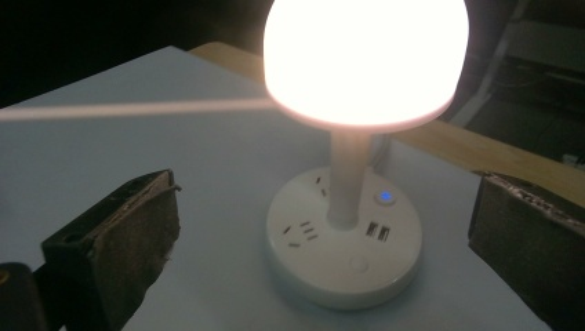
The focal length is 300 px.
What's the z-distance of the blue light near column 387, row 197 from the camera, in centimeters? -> Depth: 24 cm.
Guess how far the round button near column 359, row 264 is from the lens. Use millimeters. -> 198 mm.
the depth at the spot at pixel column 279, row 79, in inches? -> Depth: 5 in.
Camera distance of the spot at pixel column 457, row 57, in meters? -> It's about 0.12 m away.
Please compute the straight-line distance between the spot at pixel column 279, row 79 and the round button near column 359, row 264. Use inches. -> I'd say 5 in.
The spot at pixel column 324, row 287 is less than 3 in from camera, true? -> No
